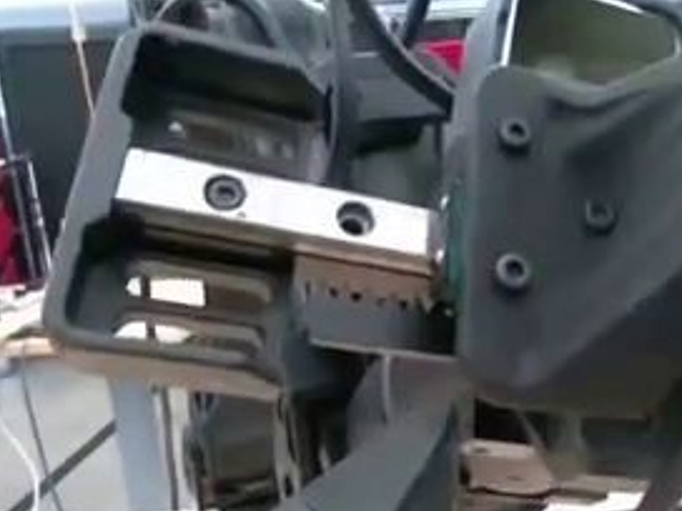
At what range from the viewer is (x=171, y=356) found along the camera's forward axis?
126 mm

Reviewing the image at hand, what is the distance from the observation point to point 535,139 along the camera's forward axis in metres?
0.123

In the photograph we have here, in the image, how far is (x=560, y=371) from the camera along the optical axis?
109mm

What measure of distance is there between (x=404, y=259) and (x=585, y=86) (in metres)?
0.039

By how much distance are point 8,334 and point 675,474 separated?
1.896m

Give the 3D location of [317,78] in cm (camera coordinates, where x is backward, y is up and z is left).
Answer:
(-14.8, 3.1, 0.3)

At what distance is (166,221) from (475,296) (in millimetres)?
47

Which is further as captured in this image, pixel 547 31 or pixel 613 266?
pixel 547 31

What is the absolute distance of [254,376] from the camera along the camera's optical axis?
0.429 ft

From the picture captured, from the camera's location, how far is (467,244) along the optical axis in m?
0.119

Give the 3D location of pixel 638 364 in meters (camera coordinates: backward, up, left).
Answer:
(-0.107, -0.015, -0.041)

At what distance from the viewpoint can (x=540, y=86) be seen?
124mm

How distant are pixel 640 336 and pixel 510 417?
0.042 metres

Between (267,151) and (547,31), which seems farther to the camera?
(547,31)

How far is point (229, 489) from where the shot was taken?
21.37 inches

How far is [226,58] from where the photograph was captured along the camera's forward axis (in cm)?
14.0

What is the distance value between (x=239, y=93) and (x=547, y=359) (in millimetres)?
71

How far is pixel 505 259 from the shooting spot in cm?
11.5

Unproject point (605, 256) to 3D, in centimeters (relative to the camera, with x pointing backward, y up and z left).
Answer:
(-10.8, 0.0, -3.7)

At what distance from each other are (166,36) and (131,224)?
31 mm

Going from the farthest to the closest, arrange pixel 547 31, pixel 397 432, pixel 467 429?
pixel 547 31
pixel 467 429
pixel 397 432

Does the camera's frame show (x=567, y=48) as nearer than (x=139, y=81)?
No

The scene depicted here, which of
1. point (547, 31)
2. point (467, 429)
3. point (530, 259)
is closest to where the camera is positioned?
point (530, 259)
